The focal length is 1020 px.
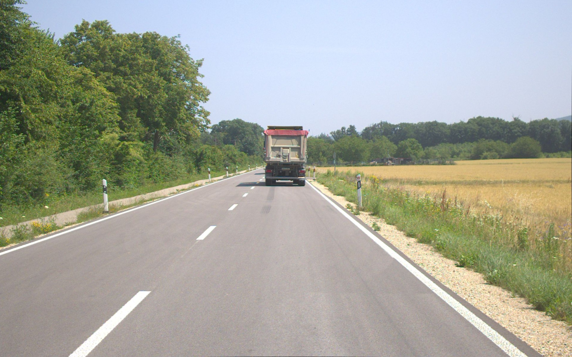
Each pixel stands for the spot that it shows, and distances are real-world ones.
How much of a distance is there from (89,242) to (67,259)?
3.53 m

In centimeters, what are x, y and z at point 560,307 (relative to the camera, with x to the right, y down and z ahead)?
(300, 143, 1105)

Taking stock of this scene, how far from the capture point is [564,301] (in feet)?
36.4

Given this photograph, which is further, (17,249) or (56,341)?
(17,249)

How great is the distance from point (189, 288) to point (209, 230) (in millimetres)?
9938

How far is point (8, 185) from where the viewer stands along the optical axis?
3315 cm

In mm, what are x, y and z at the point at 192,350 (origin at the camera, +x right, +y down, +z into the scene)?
(-751, 1421, 8319)

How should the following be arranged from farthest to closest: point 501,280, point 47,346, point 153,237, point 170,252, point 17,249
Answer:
point 153,237 → point 17,249 → point 170,252 → point 501,280 → point 47,346

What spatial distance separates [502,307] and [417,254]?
20.0 feet

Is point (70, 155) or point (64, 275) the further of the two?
point (70, 155)

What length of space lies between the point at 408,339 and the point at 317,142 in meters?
52.2

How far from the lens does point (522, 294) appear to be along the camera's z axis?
12342mm

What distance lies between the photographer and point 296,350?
8304 mm

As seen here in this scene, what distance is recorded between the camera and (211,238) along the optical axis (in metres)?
20.1

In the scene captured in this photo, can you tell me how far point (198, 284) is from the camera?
41.6ft

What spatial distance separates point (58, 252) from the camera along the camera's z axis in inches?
709

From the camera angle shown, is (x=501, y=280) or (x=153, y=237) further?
(x=153, y=237)

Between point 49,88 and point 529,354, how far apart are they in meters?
39.3

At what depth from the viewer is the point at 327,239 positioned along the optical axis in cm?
1985

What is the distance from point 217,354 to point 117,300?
344cm

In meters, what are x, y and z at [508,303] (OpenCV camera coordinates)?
(2.59, 1.48, 11.79)

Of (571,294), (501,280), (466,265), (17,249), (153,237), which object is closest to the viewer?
(571,294)

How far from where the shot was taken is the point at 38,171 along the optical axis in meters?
38.3
